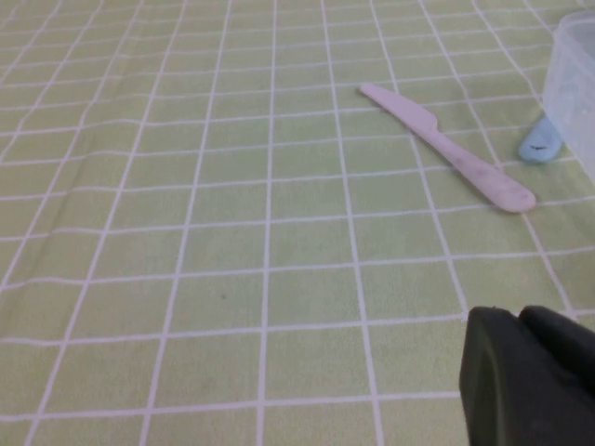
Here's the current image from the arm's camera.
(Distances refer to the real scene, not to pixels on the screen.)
Query: distance the spot at (325, 257) and the spot at (81, 242)
Result: Approximately 6 in.
Query: quick q: the spot at (427, 399) under 5 in from the cam? (Y/N)
Result: N.
Query: Could you estimate how far the spot at (183, 278) is from the camera?
Result: The spot at (183, 278) sits about 12 in away.
Query: is the spot at (325, 257) nearer to camera compared to the spot at (19, 150)
(Y/N)
Result: Y.
Query: Can you estimate how far the spot at (183, 278) is from the spot at (19, 150)?
Result: Around 8 in.
Query: Is it the spot at (81, 242) or the spot at (271, 53) that's closer to the camera?
Result: the spot at (81, 242)
Query: How far is the spot at (228, 165) from where the picture was taken?
Result: That's 15 in.
